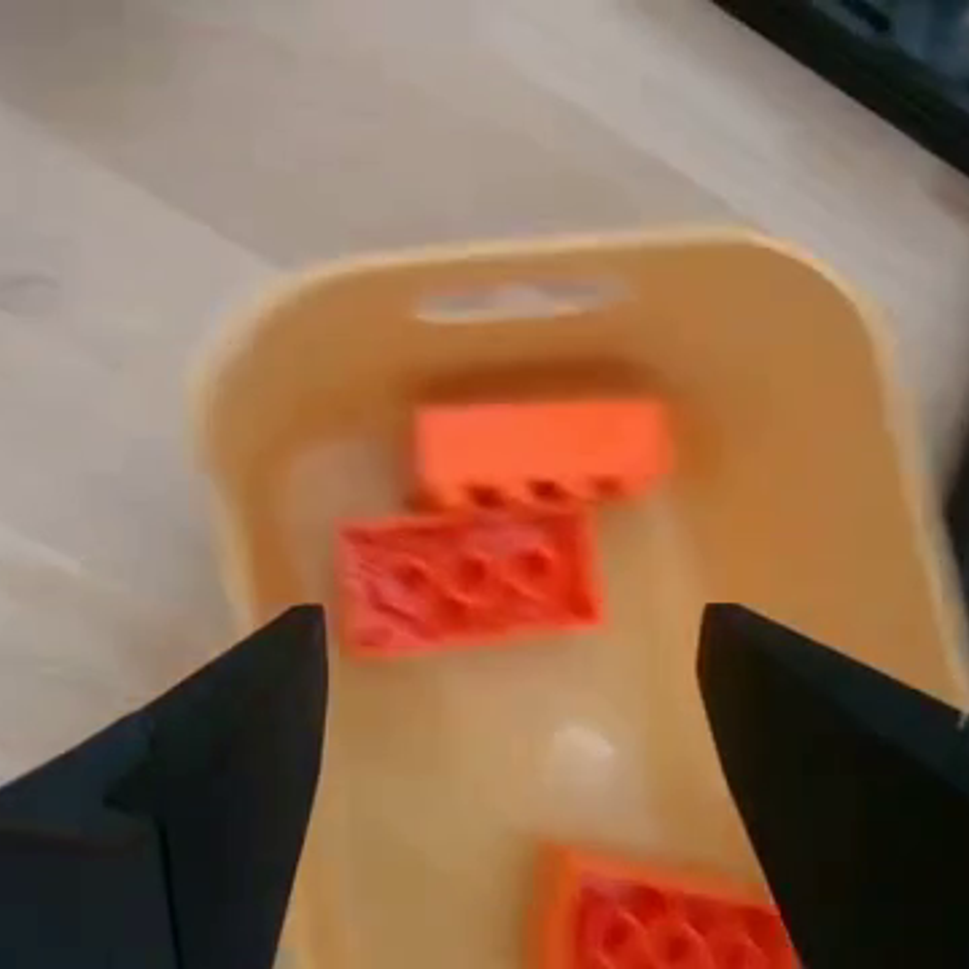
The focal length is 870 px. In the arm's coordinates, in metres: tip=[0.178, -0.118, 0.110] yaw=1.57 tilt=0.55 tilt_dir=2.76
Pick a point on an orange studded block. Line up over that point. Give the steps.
Orange studded block: at (458, 580)
Going straight down, the gripper lands at: (388, 628)
Error right in the picture ≈ 0.017 m
Error up in the picture ≈ 0.011 m
Picture right, in the arm's axes = (cos(yaw), sin(yaw)) = (cos(1.57), sin(1.57)) = (0.001, 1.000)
Picture up, in the arm's axes = (-sin(yaw), cos(yaw)) = (-1.000, 0.001)
Move = error right · picture right + error up · picture up = 0.017 · (0.001, 1.000) + 0.011 · (-1.000, 0.001) = (-0.011, 0.017) m
New position = tip + move = (0.178, -0.118) + (-0.011, 0.017) = (0.167, -0.101) m
Distance to move = √((-0.011)² + 0.017²) = 0.02025 m
Lined up to begin with (within 0.02 m)? 0.02025 ≥ 0.02, so no
